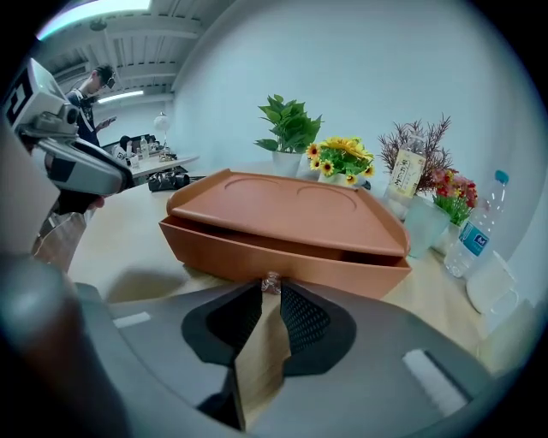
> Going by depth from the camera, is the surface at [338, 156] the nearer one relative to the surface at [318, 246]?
No
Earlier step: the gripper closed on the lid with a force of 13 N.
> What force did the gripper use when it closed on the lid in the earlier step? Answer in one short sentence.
The gripper closed on the lid with a force of 13 N.
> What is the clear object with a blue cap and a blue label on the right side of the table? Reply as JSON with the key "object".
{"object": "plastic bottle"}
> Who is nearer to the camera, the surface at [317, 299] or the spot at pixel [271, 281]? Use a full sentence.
Comparing the surface at [317, 299] with the spot at pixel [271, 281], the nearer to the camera is the surface at [317, 299].
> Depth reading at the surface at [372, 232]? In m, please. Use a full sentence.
The z-distance from the camera to the surface at [372, 232] is 0.118 meters.
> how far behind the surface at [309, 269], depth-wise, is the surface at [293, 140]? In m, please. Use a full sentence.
The front-to-back separation from the surface at [309, 269] back to the surface at [293, 140] is 0.266 meters.
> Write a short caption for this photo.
Gripper facing a lidded box among potted plants
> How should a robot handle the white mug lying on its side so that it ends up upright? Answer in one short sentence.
Grip it gently by its rim or handle and turn it slowly until its base rests on the table.
